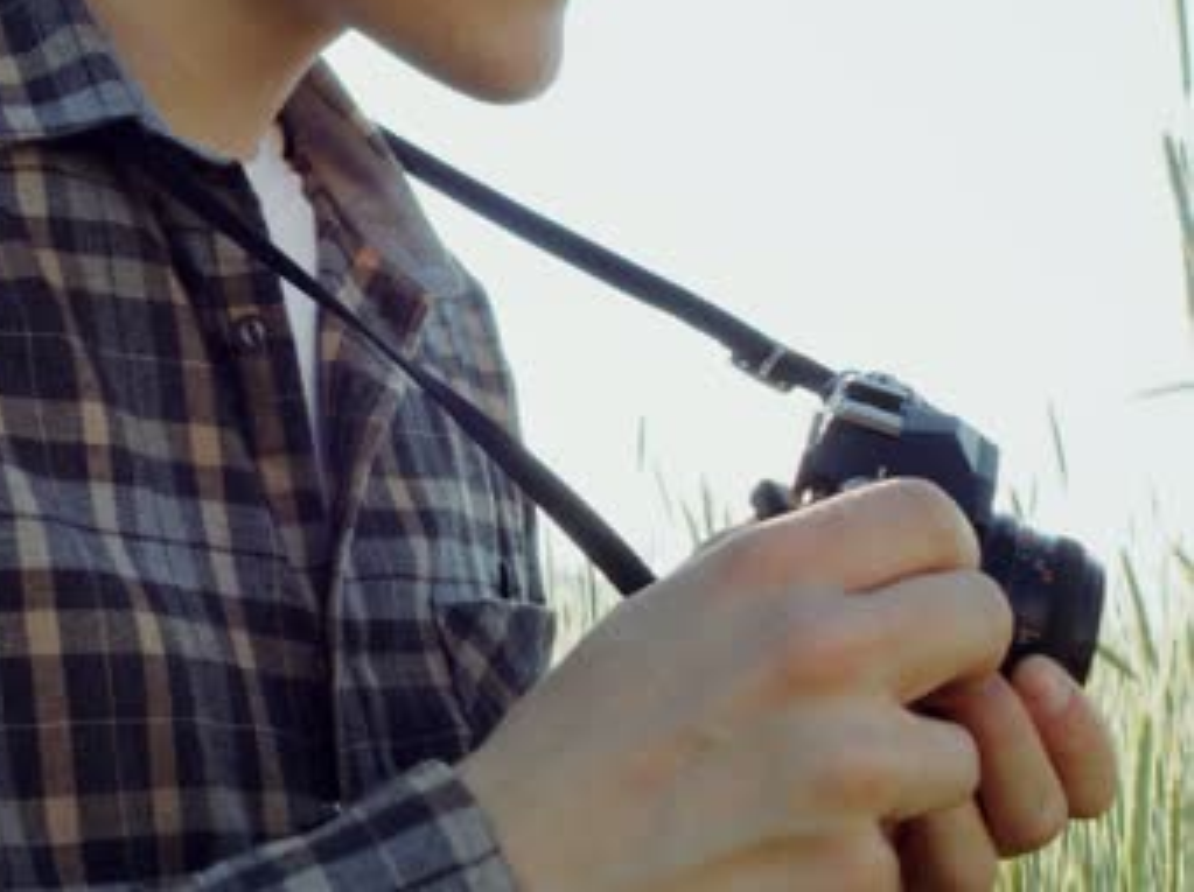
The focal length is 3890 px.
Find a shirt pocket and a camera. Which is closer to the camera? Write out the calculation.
Shirt pocket: pixel (491, 652), depth: about 144.4 cm
Camera: pixel (968, 477), depth: about 124.0 cm
Compare the depths: 124.0 < 144.4
Closer to the camera: camera
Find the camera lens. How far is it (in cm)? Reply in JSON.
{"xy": [1045, 592], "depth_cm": 122.2}
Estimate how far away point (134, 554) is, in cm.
128.1
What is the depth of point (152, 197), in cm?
137.4
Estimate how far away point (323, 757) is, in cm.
131.0
